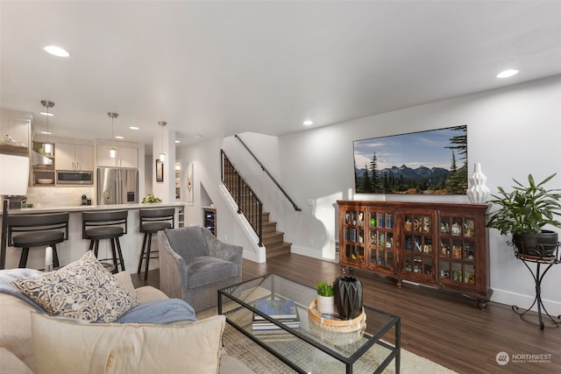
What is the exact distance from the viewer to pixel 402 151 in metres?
3.92

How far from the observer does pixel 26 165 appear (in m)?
1.79

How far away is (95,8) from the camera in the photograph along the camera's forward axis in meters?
1.70

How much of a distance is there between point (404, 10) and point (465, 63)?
1.20 metres

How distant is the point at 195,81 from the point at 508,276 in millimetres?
4338

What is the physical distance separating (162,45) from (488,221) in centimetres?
398

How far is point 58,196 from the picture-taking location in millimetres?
6059

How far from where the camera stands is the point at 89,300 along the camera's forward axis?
1.39 metres

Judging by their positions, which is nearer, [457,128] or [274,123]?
[457,128]

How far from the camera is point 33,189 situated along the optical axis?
5676 millimetres

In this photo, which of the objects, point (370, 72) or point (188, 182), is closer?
point (370, 72)

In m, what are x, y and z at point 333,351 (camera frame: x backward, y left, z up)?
(-1.44, -0.30, -0.94)

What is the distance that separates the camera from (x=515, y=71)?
8.73ft

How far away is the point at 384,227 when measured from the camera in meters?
3.76

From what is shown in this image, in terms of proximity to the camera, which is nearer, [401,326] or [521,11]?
[521,11]

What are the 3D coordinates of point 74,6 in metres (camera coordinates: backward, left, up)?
(-1.69, 1.37, 1.20)

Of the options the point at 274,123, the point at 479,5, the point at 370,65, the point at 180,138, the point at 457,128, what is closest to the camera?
the point at 479,5

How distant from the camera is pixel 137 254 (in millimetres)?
4191

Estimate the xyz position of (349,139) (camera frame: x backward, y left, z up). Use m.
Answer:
(-4.66, -1.26, 0.87)

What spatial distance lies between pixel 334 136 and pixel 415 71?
89.8 inches

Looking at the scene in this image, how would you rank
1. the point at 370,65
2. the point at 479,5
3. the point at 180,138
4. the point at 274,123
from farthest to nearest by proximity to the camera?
the point at 180,138 > the point at 274,123 > the point at 370,65 > the point at 479,5

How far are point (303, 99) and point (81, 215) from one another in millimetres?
3566

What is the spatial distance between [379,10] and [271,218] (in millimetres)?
4922
